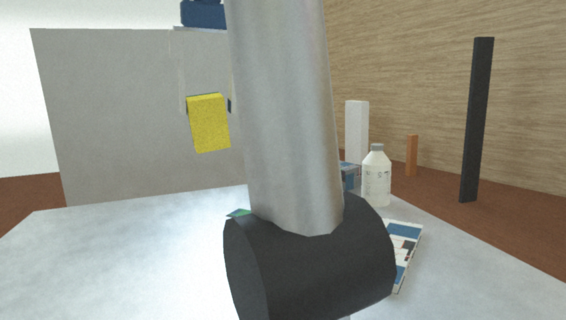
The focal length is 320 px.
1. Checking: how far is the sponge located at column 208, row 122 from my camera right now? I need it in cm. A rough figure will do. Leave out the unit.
50
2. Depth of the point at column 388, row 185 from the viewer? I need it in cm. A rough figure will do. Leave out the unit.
76
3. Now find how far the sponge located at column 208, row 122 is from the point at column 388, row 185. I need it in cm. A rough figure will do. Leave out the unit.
47
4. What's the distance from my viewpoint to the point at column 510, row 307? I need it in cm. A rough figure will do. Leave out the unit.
41
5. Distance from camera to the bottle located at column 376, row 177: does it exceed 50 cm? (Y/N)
Y
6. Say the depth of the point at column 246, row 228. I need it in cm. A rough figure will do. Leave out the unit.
23
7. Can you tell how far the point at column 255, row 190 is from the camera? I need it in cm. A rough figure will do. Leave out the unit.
25
